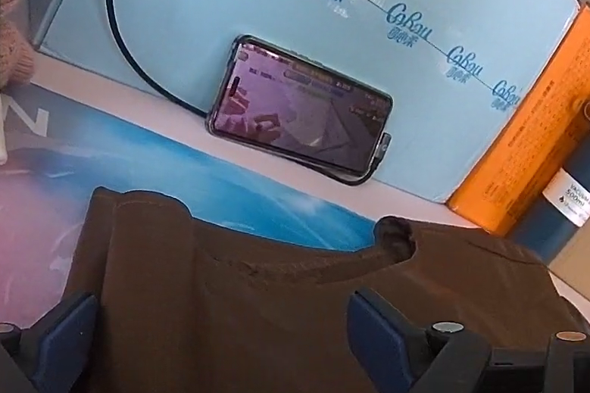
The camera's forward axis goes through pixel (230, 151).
Determine the vector, in cm, from the camera's origin to the phone, with components along x forward, y right, z down.
Answer: [43.1, 5.7, -4.0]
